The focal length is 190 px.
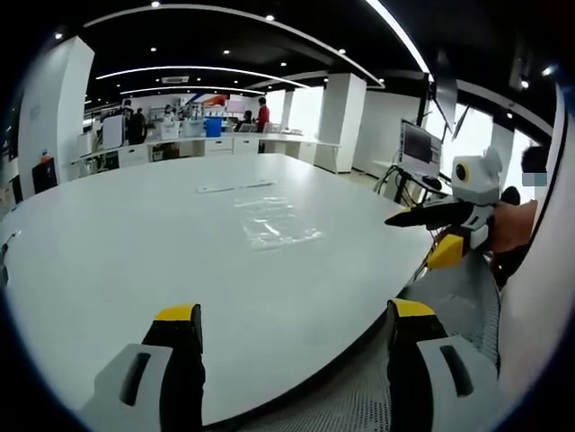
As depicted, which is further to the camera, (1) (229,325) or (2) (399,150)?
(2) (399,150)

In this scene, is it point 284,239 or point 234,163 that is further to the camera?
point 234,163

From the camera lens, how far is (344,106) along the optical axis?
3741 millimetres

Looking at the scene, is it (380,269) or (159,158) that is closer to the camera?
(380,269)

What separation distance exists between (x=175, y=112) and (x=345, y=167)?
232.59 inches

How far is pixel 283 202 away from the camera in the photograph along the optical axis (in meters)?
0.59

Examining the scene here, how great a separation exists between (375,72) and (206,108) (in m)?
5.49

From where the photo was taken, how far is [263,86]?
19.207 feet

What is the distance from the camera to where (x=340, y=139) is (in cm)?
404.6

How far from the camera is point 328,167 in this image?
4446 mm

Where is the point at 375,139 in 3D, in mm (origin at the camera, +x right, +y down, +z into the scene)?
(2159, -2013, 4370)

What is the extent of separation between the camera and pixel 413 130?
0.74 metres

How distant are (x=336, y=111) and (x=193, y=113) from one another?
466.5cm

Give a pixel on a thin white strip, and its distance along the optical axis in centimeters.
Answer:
(234, 185), 65.8 centimeters

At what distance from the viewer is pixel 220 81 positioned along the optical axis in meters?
5.51

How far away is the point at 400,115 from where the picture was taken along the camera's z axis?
3697mm

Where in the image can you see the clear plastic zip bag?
[277, 222]

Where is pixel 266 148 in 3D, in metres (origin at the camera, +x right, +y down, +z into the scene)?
(-0.561, -1.450, 3.867)

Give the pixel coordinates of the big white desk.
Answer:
(117, 242)

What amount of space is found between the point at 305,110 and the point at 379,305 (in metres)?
6.17
